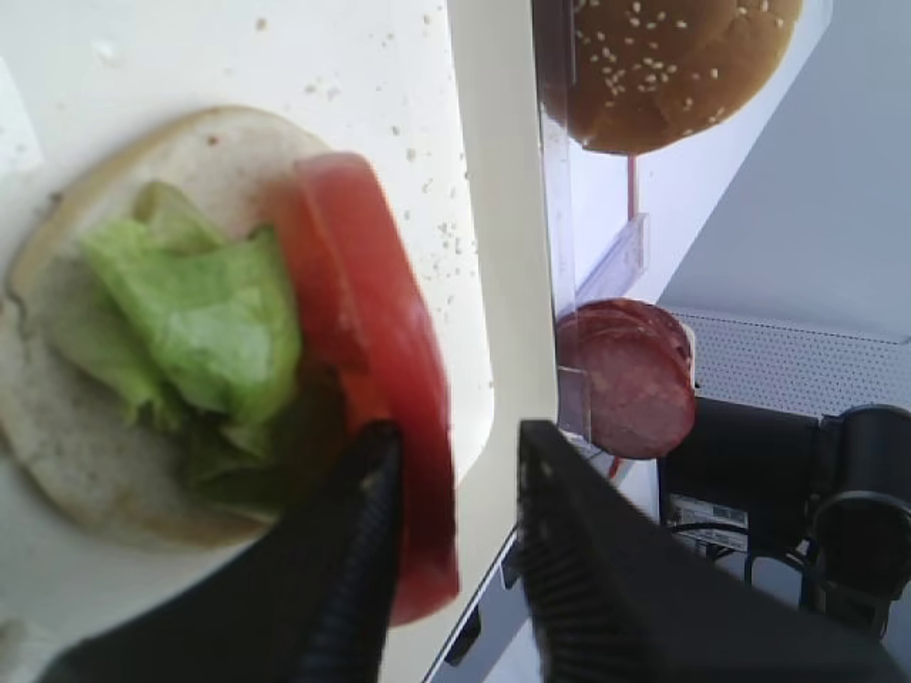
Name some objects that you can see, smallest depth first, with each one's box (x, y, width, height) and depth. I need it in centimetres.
1. green lettuce leaf: [50, 287, 136, 146]; 10.3 cm
2. green lettuce leaf: [81, 221, 219, 204]; 10.5 cm
3. white bread slice: [0, 107, 327, 442]; 11.4 cm
4. white cutting board: [0, 0, 494, 670]; 18.5 cm
5. sesame burger bun: [565, 0, 236, 155]; 21.6 cm
6. red salami slice: [571, 330, 124, 130]; 27.3 cm
7. clear plastic container: [534, 0, 115, 457]; 37.2 cm

